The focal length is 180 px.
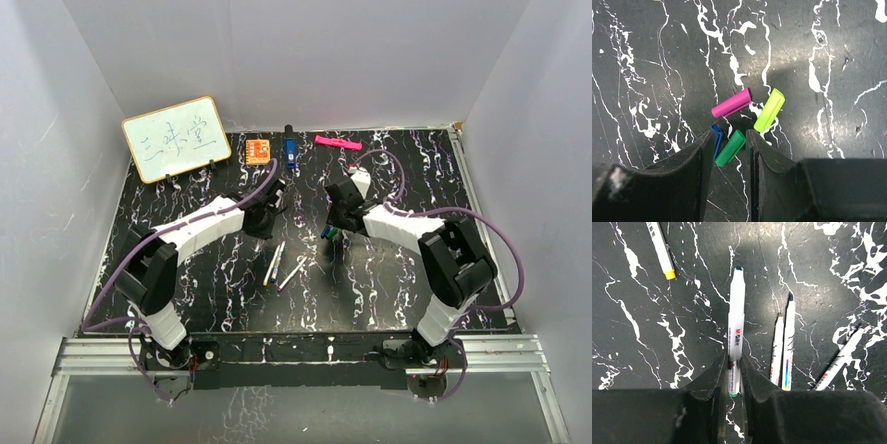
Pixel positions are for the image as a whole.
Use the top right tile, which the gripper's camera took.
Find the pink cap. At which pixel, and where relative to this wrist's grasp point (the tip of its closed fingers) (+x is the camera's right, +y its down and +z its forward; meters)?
(731, 103), offset (0.001, -0.026, 0.021)

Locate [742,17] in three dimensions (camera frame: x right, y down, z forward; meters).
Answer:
(0.002, -0.087, 0.165)

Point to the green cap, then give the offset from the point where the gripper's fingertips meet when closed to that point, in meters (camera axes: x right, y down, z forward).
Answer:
(730, 148), offset (-0.001, 0.018, 0.031)

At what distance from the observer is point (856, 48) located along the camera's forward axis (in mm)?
152

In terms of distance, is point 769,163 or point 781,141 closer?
point 769,163

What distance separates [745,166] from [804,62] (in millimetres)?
117

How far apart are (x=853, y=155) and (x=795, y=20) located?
0.134m

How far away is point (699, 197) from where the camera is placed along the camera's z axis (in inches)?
3.40

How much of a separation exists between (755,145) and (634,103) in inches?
6.49

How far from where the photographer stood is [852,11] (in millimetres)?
148

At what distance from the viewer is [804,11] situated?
0.154 m

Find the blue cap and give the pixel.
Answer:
[717,141]

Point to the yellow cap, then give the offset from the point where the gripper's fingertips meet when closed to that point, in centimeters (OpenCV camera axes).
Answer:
(769, 110), offset (3.5, -1.9, 1.5)

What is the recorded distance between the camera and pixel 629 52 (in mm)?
193

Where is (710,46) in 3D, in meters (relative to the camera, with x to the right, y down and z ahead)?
(-0.028, -0.064, 0.175)

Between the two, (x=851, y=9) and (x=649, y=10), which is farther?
(x=649, y=10)

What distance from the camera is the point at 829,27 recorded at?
0.153m

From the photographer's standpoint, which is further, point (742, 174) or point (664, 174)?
point (742, 174)

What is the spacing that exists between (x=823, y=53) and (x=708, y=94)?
0.114m

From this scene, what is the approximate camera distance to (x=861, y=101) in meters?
0.158

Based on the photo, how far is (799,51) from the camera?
0.161 m
